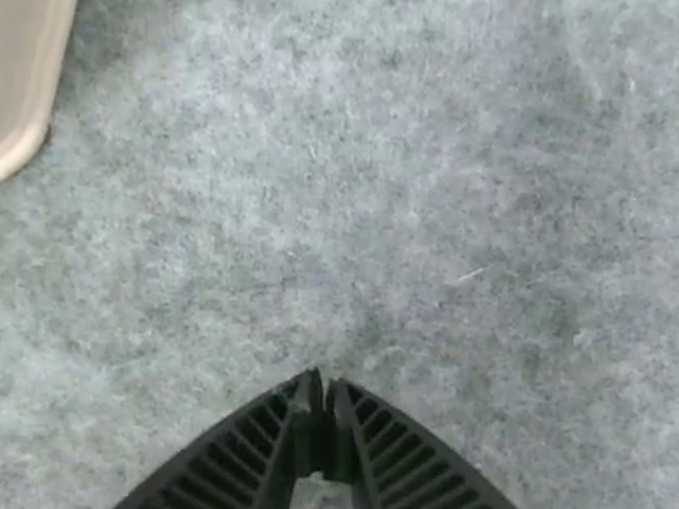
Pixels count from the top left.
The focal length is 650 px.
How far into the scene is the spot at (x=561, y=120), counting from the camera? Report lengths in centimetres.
17.0 centimetres
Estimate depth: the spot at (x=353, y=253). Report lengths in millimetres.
157 millimetres
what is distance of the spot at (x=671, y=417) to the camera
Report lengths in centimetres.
15.7 centimetres
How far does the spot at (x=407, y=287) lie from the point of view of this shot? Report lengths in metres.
0.157 metres
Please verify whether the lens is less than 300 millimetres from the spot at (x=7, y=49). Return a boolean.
true
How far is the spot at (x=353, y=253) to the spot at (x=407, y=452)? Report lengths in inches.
2.3 inches
